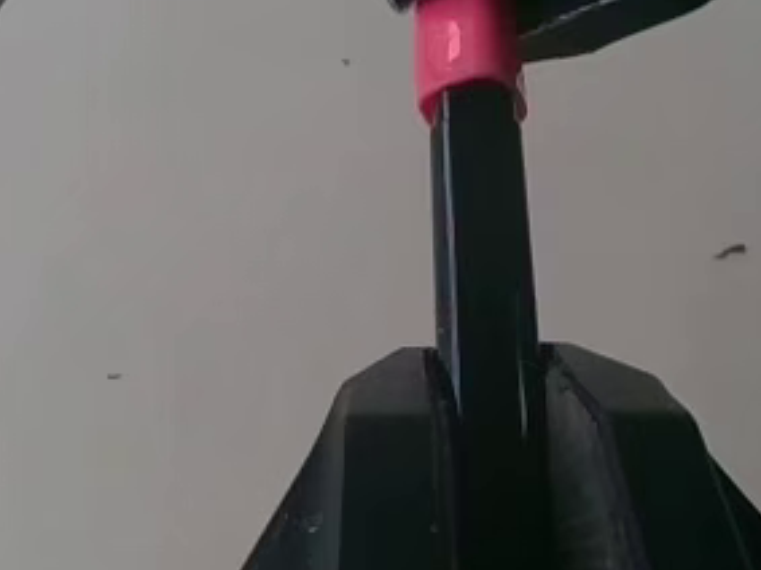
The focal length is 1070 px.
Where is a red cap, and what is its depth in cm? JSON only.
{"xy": [469, 41], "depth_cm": 10.3}
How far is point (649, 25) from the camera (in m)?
0.115
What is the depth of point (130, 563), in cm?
15.4
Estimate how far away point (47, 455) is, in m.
0.164
